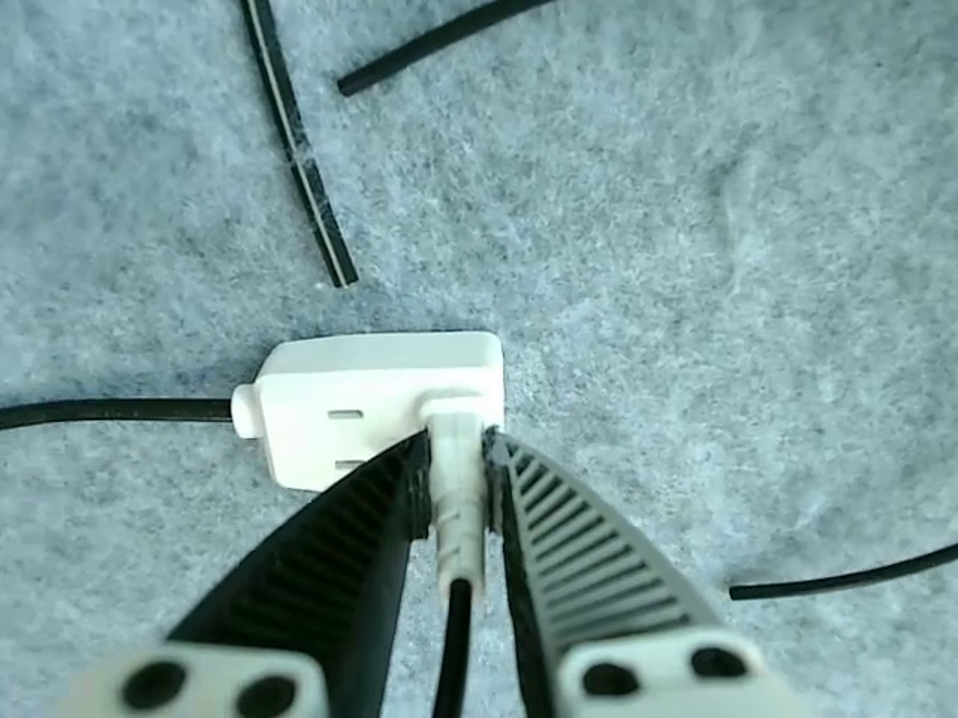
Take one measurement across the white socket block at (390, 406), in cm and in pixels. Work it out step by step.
Real size ≈ 5.7 cm
Edge pixels: (234, 424), (504, 394)
Size in the image = √((504 - 234)² + (424 - 394)²) = 272 px
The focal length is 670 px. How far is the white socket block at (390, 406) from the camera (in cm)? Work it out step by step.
Distance = focal length × real size / size in the image = 670 × 5.7 / 272 = 14.0 cm
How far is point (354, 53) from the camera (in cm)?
12.1
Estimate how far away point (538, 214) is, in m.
0.133
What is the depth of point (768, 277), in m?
0.138
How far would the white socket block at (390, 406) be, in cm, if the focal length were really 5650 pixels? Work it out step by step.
Distance = focal length × real size / size in the image = 5650 × 5.7 / 272 = 118.4 cm
